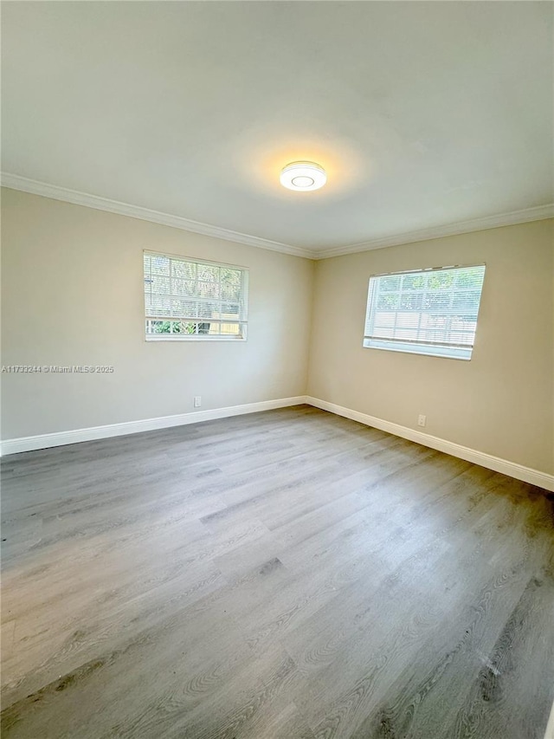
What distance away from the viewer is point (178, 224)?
11.0 ft

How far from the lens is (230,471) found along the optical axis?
266 cm

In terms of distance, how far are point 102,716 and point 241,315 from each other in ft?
12.1

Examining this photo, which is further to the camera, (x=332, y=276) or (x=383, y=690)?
(x=332, y=276)

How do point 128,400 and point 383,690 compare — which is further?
point 128,400

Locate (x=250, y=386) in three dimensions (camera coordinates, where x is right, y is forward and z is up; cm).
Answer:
(-40, 439, -26)

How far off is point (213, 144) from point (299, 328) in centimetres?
313

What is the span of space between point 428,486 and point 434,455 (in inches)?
30.2

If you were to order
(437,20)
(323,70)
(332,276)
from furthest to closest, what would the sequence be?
(332,276)
(323,70)
(437,20)

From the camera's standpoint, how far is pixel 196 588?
1.50 meters

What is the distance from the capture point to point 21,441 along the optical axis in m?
2.80

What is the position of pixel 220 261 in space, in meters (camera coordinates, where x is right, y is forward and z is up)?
(-0.73, 3.76, 1.40)

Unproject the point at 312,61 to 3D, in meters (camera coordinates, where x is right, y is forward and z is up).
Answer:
(0.15, 1.23, 1.30)

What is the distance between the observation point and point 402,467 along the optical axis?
291 centimetres

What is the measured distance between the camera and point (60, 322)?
287 cm

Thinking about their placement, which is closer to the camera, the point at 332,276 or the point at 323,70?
the point at 323,70

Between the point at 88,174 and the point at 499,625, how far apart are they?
12.9 ft

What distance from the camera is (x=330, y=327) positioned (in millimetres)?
4602

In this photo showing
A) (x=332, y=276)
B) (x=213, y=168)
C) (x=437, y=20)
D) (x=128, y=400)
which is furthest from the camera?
(x=332, y=276)

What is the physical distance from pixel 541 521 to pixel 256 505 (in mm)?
2139

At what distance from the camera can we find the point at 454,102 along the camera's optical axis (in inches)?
55.7

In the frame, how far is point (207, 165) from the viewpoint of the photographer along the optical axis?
82.0 inches

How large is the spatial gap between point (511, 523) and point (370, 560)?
1.23 m
